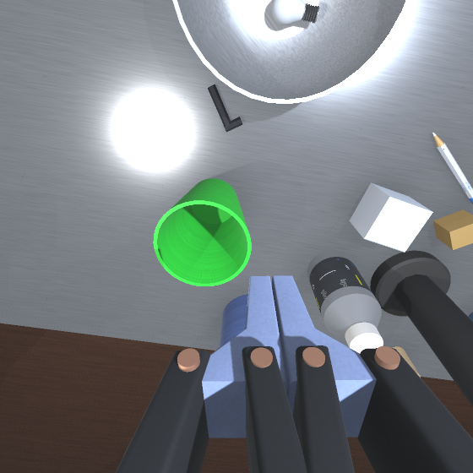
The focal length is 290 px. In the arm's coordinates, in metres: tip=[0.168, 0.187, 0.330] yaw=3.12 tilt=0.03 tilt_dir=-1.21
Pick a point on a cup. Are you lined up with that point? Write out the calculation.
Cup: pixel (203, 236)
Going straight down, the gripper lands at: (250, 154)
Error right in the image ≈ -0.052 m
Error up in the image ≈ -0.080 m
Image right, in the arm's axes = (cos(yaw), sin(yaw)) = (cos(3.12), sin(3.12)) = (-1.000, 0.022)
Image up, in the arm's axes = (-sin(yaw), cos(yaw)) = (-0.022, -1.000)
Move = error right * image right + error up * image up = -0.052 * (-1.000, 0.022) + (-0.080) * (-0.022, -1.000) = (0.054, 0.079) m
Target = tip + move = (0.168, 0.187) + (0.054, 0.079) = (0.222, 0.266) m
Distance to move = sqrt(0.054^2 + 0.079^2) = 0.096 m
Lined up (within 0.02 m)? 0.096 >= 0.02, so no
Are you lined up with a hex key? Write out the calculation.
Hex key: pixel (222, 110)
Going straight down, the gripper lands at: (250, 154)
Error right in the image ≈ -0.028 m
Error up in the image ≈ 0.044 m
Image right, in the arm's axes = (cos(yaw), sin(yaw)) = (cos(3.12), sin(3.12)) = (-1.000, 0.022)
Image up, in the arm's axes = (-sin(yaw), cos(yaw)) = (-0.022, -1.000)
Move = error right * image right + error up * image up = -0.028 * (-1.000, 0.022) + 0.044 * (-0.022, -1.000) = (0.027, -0.045) m
Target = tip + move = (0.168, 0.187) + (0.027, -0.045) = (0.195, 0.142) m
Distance to move = sqrt(0.027^2 + (-0.045)^2) = 0.052 m
Lined up (within 0.02 m)? 0.052 >= 0.02, so no
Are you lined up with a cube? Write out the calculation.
Cube: pixel (389, 218)
Going straight down, the gripper lands at: (250, 154)
Error right in the image ≈ 0.135 m
Error up in the image ≈ -0.055 m
Image right, in the arm's axes = (cos(yaw), sin(yaw)) = (cos(3.12), sin(3.12)) = (-1.000, 0.022)
Image up, in the arm's axes = (-sin(yaw), cos(yaw)) = (-0.022, -1.000)
Move = error right * image right + error up * image up = 0.135 * (-1.000, 0.022) + (-0.055) * (-0.022, -1.000) = (-0.134, 0.058) m
Target = tip + move = (0.168, 0.187) + (-0.134, 0.058) = (0.034, 0.245) m
Distance to move = sqrt((-0.134)^2 + 0.058^2) = 0.146 m
Lined up (within 0.02 m)? 0.146 >= 0.02, so no
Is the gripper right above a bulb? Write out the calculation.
Bulb: pixel (293, 12)
Going straight down, the gripper lands at: (250, 154)
Error right in the image ≈ 0.034 m
Error up in the image ≈ 0.116 m
Image right, in the arm's axes = (cos(yaw), sin(yaw)) = (cos(3.12), sin(3.12)) = (-1.000, 0.022)
Image up, in the arm's axes = (-sin(yaw), cos(yaw)) = (-0.022, -1.000)
Move = error right * image right + error up * image up = 0.034 * (-1.000, 0.022) + 0.116 * (-0.022, -1.000) = (-0.037, -0.115) m
Target = tip + move = (0.168, 0.187) + (-0.037, -0.115) = (0.131, 0.072) m
Distance to move = sqrt((-0.037)^2 + (-0.115)^2) = 0.121 m
Lined up (within 0.02 m)? 0.121 >= 0.02, so no
